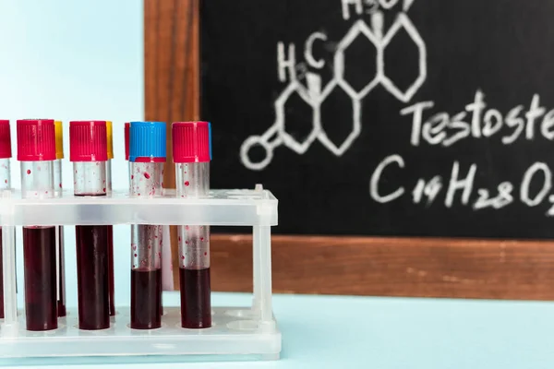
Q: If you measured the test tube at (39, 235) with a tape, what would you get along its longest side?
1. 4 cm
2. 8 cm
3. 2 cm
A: 2
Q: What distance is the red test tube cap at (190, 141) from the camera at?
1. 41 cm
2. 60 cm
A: 1
